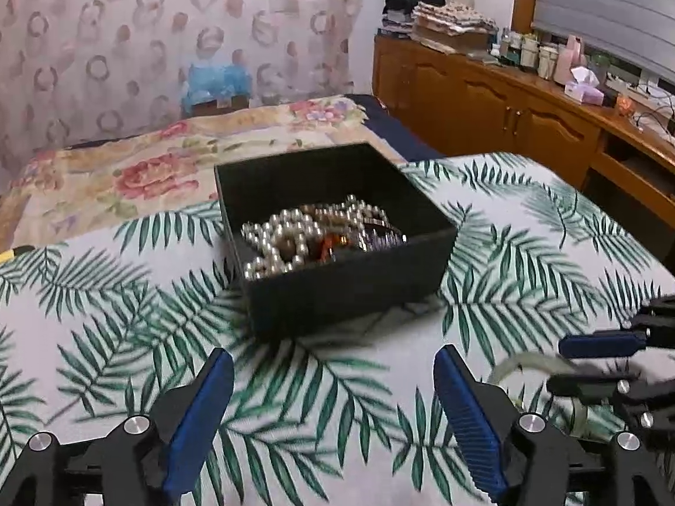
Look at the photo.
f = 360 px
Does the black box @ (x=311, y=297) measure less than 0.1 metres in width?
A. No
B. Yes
A
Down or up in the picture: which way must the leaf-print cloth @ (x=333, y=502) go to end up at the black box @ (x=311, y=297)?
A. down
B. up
B
